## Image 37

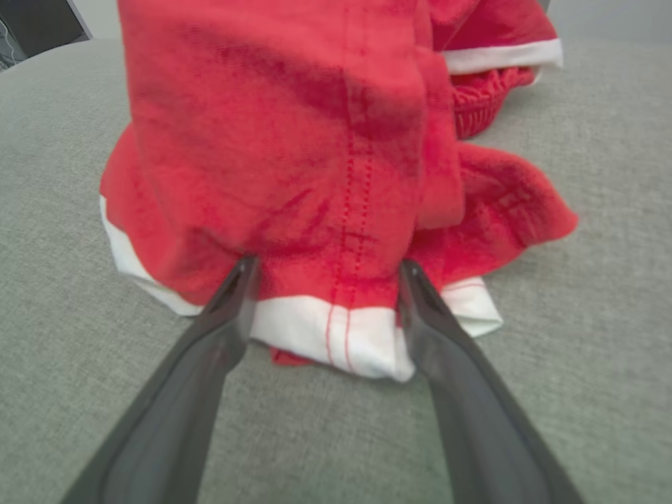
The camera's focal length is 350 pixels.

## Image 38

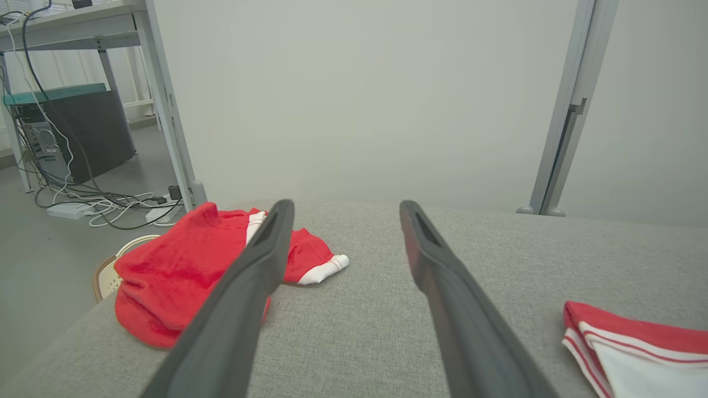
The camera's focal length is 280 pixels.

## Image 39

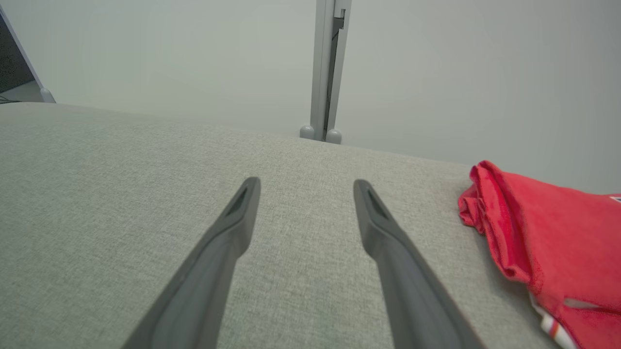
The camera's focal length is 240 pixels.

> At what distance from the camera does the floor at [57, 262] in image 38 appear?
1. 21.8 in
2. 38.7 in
2
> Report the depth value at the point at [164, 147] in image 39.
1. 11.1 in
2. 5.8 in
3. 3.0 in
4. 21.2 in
1
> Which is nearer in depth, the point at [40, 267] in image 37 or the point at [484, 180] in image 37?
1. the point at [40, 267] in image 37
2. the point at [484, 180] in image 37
2
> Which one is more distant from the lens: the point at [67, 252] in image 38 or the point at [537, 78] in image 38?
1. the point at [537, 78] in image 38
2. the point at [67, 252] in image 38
2
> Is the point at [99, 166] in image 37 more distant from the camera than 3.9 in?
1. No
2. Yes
2
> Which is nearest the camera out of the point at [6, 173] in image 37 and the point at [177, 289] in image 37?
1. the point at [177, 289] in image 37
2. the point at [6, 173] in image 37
1
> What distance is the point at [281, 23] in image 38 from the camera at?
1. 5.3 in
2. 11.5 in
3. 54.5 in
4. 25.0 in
4
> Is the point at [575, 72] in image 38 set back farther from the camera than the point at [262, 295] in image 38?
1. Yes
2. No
1
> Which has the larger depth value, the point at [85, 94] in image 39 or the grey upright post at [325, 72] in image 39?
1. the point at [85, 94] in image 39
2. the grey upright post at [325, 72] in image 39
1
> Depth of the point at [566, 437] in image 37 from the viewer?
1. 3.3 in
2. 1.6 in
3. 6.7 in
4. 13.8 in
1
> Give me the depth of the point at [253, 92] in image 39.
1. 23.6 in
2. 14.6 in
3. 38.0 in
1
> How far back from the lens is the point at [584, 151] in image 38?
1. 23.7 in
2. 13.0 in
1
